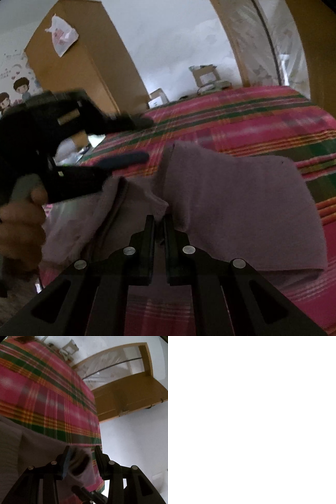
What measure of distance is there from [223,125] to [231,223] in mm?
251

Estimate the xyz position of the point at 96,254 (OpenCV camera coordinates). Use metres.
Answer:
(-0.090, 0.109, 0.165)

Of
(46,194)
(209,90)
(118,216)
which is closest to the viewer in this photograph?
(46,194)

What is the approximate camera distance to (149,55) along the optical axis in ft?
4.178

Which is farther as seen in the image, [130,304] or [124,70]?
[124,70]

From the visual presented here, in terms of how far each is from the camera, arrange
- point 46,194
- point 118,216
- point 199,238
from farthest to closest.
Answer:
point 118,216 > point 199,238 > point 46,194

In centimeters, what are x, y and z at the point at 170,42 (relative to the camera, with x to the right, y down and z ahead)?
(3.8, -116.6, 113.1)

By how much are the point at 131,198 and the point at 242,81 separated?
1.460 meters

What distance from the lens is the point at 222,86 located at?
109.3 centimetres

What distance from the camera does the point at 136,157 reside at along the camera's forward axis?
173 mm

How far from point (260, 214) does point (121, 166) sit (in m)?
0.159

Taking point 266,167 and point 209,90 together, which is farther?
point 209,90

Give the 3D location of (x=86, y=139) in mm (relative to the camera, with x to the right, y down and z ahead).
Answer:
(-844, -307, 1486)

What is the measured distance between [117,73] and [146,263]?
144.0cm

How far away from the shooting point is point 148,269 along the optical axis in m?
0.069

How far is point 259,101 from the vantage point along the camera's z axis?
387mm

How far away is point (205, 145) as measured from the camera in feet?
0.984

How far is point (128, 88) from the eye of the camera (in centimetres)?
127.7

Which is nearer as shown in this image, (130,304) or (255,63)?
(130,304)

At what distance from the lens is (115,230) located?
0.191m

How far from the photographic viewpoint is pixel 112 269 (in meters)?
0.062

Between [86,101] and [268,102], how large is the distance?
0.461 metres

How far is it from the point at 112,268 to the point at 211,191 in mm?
127
